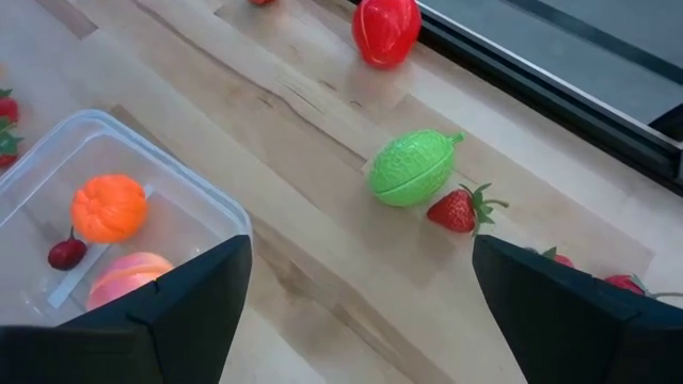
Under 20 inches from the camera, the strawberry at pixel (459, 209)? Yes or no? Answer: yes
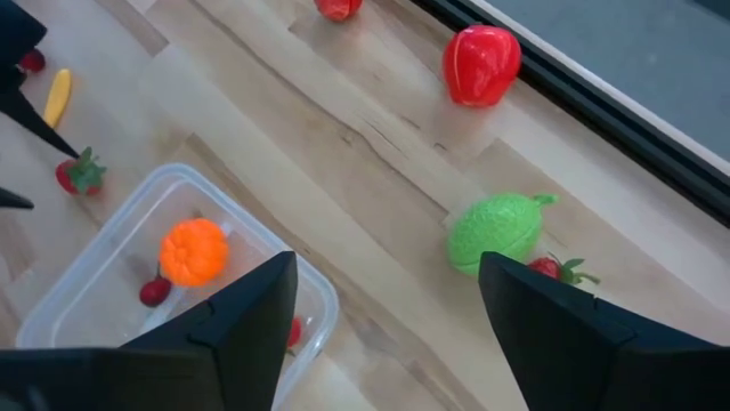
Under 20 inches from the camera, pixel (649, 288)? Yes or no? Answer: yes
